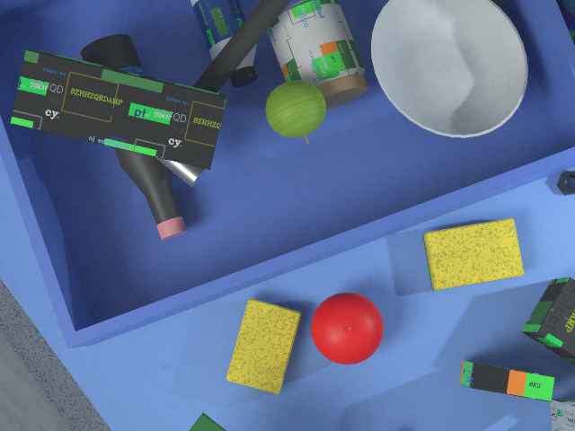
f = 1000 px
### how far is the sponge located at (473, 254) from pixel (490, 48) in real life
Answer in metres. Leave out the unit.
0.231

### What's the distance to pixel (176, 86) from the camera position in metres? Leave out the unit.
0.994

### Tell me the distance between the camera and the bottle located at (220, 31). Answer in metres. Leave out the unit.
1.116

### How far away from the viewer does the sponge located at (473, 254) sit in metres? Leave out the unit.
1.116

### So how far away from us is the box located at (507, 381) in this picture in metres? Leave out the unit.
1.052

